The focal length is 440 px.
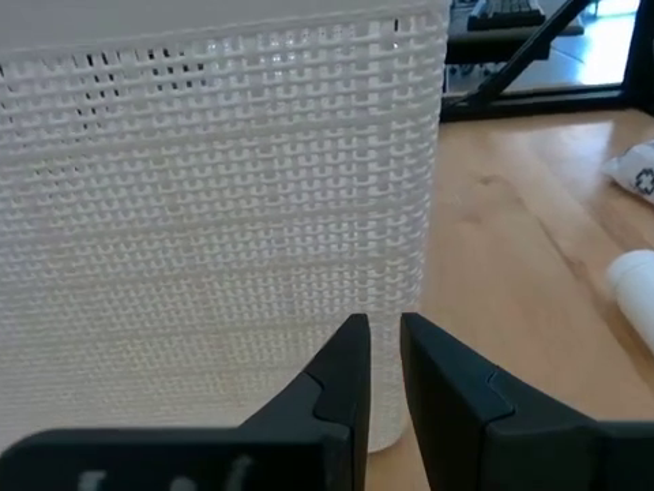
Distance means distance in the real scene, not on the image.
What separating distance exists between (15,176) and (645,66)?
722mm

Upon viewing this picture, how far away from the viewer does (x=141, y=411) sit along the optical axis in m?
0.20

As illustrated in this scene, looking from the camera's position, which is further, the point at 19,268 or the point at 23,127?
the point at 19,268

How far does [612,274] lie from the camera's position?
0.28 metres

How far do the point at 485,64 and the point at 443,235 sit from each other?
27.40 inches

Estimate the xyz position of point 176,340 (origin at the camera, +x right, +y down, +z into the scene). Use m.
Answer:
(-0.057, 0.036, 0.169)

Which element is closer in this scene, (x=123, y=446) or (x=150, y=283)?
(x=123, y=446)

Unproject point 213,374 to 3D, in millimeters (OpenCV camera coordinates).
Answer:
(-46, 53, 181)

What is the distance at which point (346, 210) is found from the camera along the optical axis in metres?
0.14

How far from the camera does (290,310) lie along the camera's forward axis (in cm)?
15.9

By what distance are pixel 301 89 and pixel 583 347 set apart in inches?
9.56

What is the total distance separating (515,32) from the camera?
2.864ft

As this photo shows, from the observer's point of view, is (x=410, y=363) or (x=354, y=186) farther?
(x=354, y=186)

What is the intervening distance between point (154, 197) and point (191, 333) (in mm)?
59

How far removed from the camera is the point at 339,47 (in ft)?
0.35

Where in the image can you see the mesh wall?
(173, 205)

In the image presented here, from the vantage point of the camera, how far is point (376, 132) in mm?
120

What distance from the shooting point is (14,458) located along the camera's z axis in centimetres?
3.6
